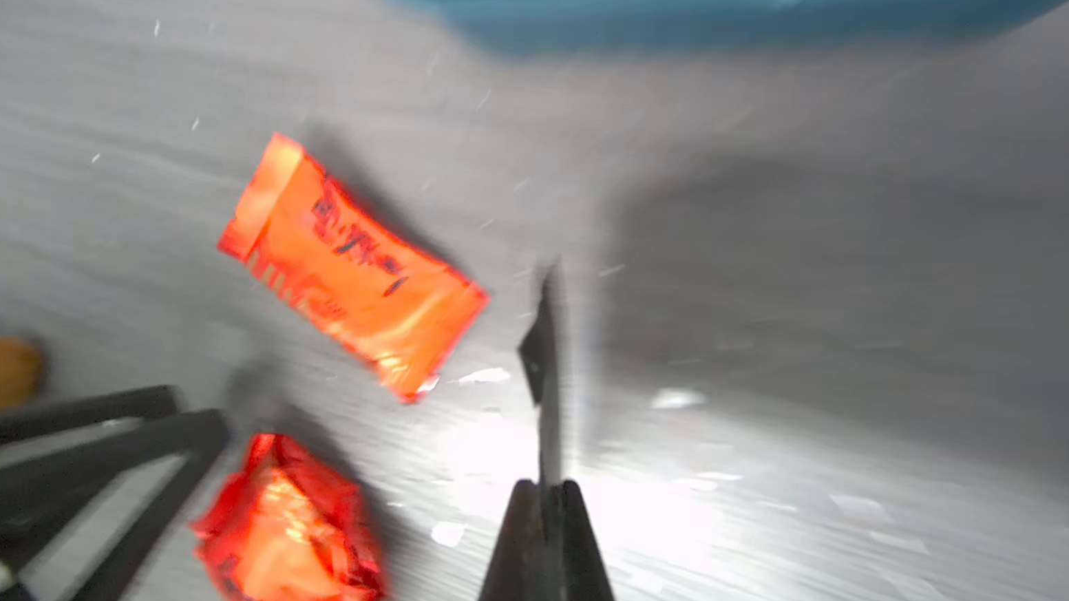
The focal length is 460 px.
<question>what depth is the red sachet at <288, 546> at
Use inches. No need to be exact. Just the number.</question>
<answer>7</answer>
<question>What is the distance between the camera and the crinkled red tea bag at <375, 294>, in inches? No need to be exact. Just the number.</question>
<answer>7</answer>
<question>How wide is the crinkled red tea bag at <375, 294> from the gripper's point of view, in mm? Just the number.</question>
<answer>45</answer>
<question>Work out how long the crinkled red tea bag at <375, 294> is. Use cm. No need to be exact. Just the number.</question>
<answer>11</answer>
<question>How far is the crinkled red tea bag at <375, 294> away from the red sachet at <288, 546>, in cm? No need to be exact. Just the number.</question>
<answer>9</answer>
